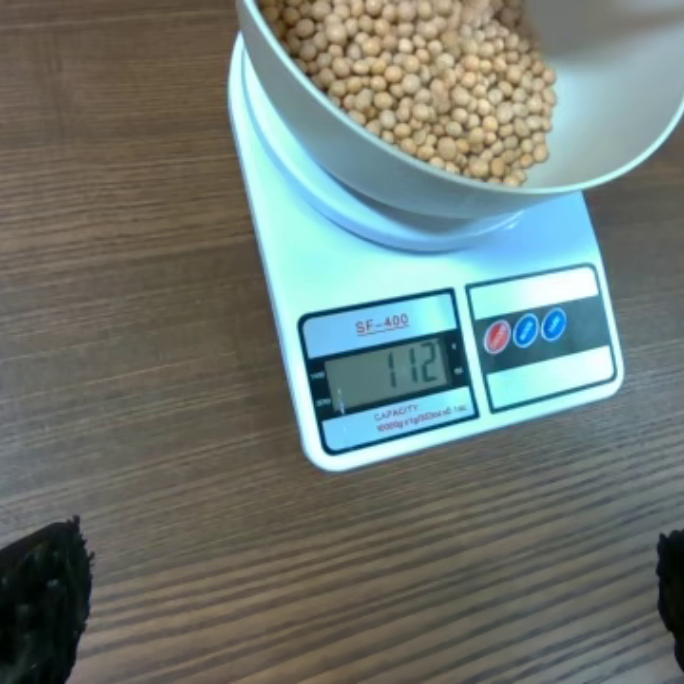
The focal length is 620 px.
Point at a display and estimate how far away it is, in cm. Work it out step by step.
Position in the image: (377, 377)
Endpoints: (329, 388), (445, 359)
Size in the image = sqrt((445 - 329)^2 + (388 - 359)^2) = 120 px
Real size: about 5.0 cm
Depth = focal length * real size / size in the image = 620 * 5.0 / 120 = 25.8 cm
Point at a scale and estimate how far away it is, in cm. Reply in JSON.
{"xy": [449, 335], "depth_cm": 25.7}
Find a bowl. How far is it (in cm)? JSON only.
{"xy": [622, 46], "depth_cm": 24.4}
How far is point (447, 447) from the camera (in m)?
0.269
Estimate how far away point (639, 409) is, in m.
0.301
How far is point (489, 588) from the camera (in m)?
0.262
